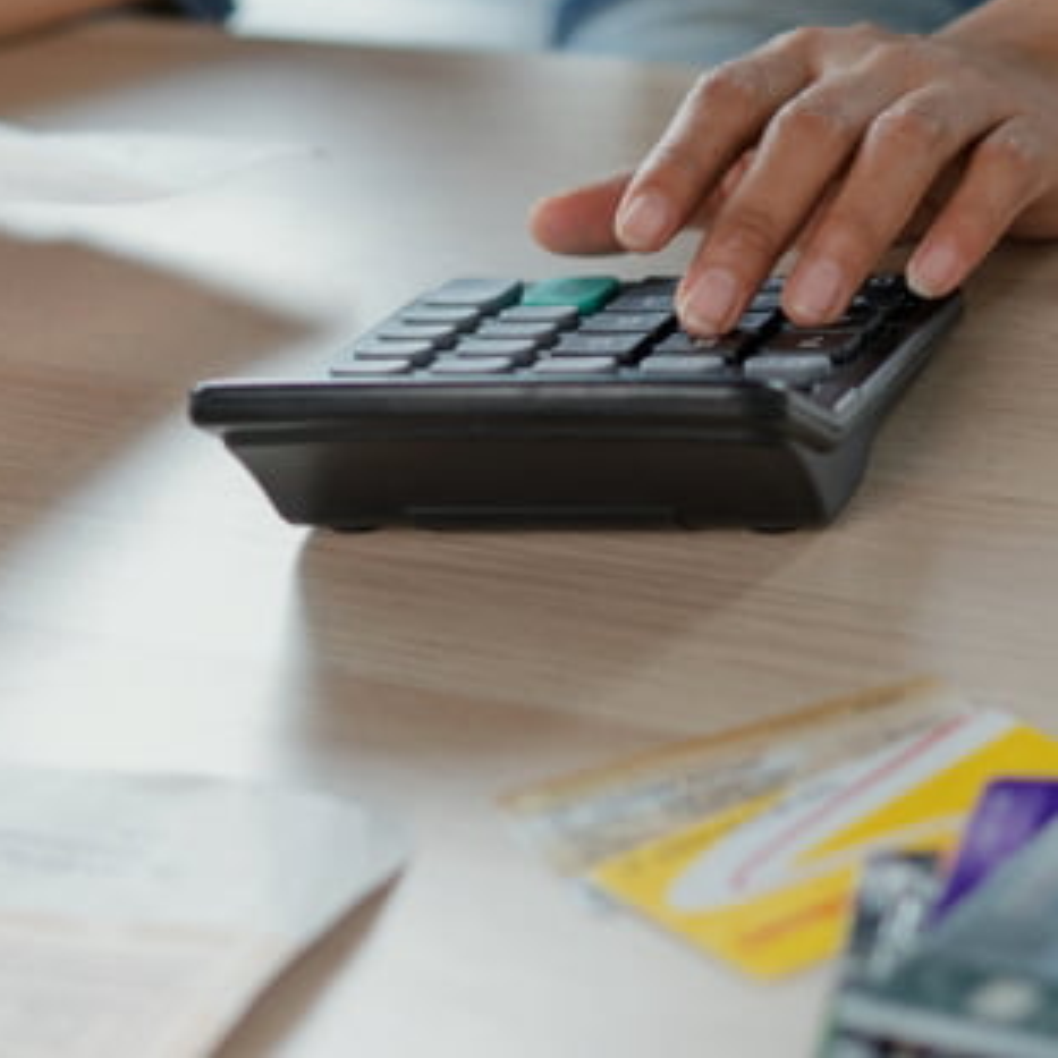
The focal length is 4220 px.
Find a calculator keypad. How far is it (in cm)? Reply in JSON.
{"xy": [610, 338], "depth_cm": 91.2}
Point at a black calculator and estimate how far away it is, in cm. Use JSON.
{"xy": [580, 406], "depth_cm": 87.3}
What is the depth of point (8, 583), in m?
0.92
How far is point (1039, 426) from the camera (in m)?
0.93
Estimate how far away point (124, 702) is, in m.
0.86
